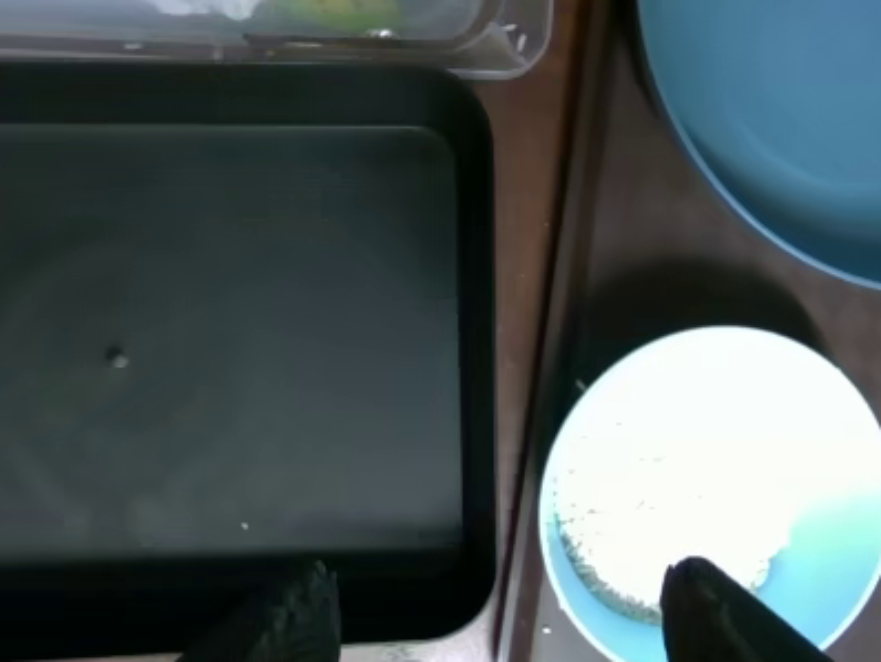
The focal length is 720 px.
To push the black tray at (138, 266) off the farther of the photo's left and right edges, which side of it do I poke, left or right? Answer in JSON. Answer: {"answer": "left"}
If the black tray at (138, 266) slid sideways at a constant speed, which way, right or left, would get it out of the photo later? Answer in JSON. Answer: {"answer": "right"}
